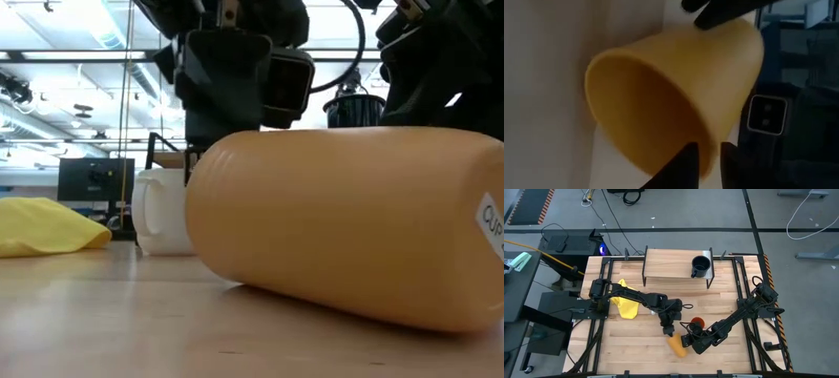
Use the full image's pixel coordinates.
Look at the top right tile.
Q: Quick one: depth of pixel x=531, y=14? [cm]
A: In camera coordinates, pixel x=531, y=14 has a depth of 13.2 cm.
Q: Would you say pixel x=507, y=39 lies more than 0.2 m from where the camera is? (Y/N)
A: N.
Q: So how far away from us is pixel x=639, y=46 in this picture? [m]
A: In this image, the depth of pixel x=639, y=46 is roughly 0.123 m.
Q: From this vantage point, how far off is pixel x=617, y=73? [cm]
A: Pixel x=617, y=73 has a depth from the camera of 15.4 cm.
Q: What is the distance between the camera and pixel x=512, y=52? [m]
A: Pixel x=512, y=52 appears at a camera distance of 0.127 m.
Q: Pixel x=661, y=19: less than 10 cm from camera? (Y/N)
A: N.
